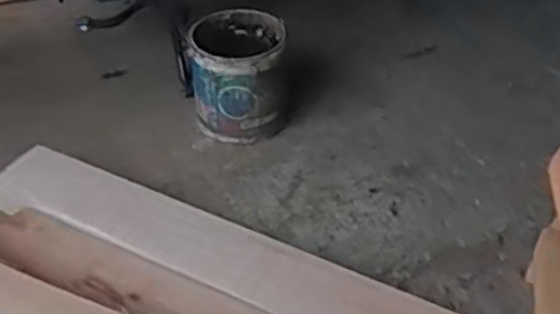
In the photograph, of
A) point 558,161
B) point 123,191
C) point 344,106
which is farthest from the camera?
point 344,106

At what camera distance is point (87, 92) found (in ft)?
4.82

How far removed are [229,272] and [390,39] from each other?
0.70 m

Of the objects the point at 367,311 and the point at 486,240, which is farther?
the point at 486,240

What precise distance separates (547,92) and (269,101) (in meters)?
0.62

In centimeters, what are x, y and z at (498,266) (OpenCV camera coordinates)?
(35.2, 17.7, 112.4)

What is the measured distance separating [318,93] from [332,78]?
2.04 inches

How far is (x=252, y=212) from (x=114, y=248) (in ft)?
0.82

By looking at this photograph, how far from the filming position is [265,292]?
1004 mm

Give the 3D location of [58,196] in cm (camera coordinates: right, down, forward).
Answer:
(-34.1, 6.1, 109.3)

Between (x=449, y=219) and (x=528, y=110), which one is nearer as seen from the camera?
(x=449, y=219)

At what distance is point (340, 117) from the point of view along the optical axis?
1345 mm

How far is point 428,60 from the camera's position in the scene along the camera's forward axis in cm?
150.0

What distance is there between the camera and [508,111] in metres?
1.43

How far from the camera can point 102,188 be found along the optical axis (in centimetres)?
108.5

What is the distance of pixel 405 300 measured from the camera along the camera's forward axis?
98.6 centimetres

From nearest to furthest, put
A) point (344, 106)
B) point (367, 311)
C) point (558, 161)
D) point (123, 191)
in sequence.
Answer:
1. point (558, 161)
2. point (367, 311)
3. point (123, 191)
4. point (344, 106)

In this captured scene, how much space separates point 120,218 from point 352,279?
14.11 inches

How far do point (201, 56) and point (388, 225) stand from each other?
0.43 metres

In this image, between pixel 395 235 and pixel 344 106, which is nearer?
pixel 395 235

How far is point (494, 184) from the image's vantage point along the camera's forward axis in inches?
49.70

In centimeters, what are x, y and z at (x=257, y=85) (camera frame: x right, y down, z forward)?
(-4.0, -12.7, 123.9)

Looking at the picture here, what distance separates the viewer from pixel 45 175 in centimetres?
111.4
